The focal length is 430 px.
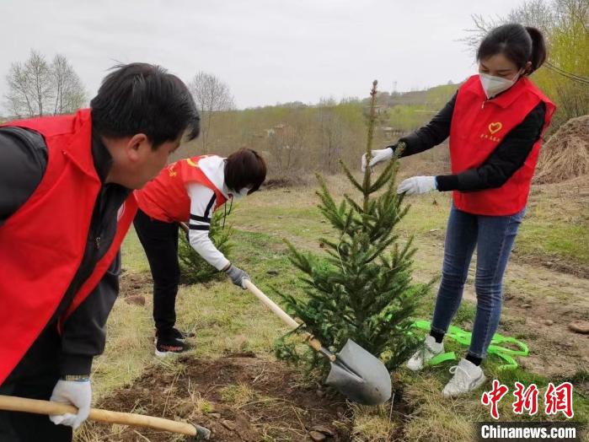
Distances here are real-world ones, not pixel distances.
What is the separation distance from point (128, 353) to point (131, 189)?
2.62 metres

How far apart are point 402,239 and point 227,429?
23.2 feet

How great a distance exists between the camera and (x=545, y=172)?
1334cm

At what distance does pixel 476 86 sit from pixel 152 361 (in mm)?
3192

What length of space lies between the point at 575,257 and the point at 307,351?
18.0ft

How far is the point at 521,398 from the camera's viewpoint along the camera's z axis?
2.84m

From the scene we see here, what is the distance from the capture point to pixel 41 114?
74.3 ft

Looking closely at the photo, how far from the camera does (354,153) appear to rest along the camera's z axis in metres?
21.3

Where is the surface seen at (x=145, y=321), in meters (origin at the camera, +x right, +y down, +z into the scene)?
(-1.60, 1.08, 4.62)

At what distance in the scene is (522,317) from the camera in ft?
14.8

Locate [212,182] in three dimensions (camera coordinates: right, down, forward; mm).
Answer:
(-603, -283, 3183)

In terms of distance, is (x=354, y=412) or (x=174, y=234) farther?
(x=174, y=234)

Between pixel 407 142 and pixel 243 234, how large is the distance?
7194mm

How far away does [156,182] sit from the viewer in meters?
3.48

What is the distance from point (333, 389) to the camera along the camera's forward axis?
3.01 metres

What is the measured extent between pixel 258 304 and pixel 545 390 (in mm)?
3060

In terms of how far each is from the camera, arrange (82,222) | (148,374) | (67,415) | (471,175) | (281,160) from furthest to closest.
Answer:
(281,160) > (148,374) > (471,175) > (67,415) > (82,222)

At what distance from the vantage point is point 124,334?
419cm

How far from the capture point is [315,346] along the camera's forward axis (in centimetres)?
277

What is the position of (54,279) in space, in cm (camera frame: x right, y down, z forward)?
(-77, 19, 138)

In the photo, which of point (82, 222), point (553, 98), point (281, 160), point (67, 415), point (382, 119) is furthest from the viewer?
point (281, 160)

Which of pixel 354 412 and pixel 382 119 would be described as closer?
pixel 354 412

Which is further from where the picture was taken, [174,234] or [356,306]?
[174,234]
